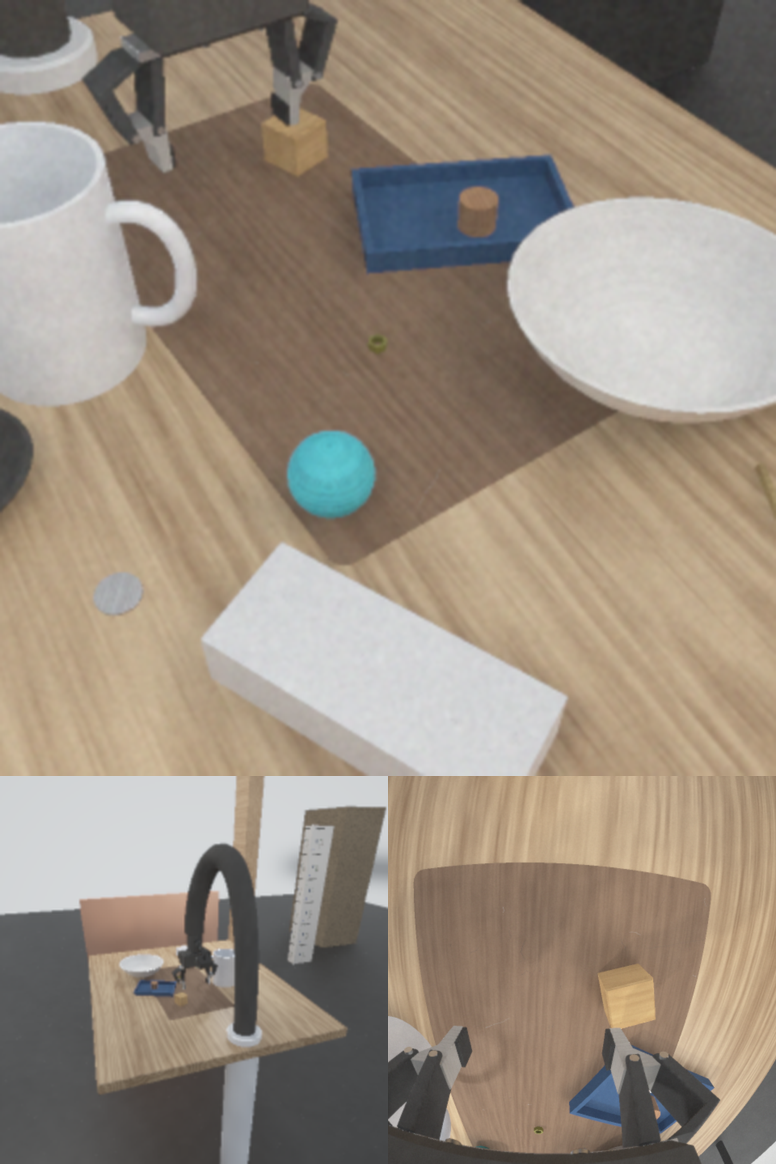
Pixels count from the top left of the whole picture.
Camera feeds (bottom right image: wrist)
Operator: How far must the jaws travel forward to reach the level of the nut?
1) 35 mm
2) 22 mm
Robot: 1) 35 mm
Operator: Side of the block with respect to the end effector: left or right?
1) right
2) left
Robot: 1) right
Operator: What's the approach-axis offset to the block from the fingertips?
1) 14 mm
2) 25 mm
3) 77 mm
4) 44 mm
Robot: 1) 14 mm
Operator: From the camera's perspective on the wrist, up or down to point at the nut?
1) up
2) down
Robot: 2) down
